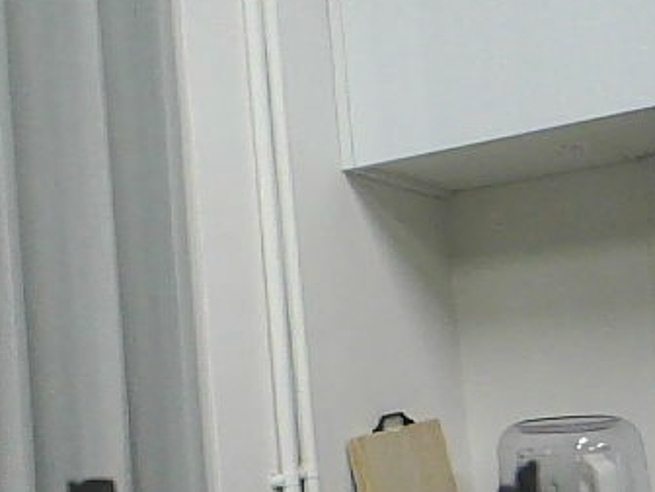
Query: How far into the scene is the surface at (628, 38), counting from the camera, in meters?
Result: 1.208 m
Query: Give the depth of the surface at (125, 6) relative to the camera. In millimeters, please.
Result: 1033 mm
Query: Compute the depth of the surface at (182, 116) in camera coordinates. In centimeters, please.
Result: 105.8 cm
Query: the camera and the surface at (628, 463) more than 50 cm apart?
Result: yes
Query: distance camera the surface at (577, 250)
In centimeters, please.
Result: 156.1 cm
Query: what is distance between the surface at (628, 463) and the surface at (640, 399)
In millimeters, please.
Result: 197 mm
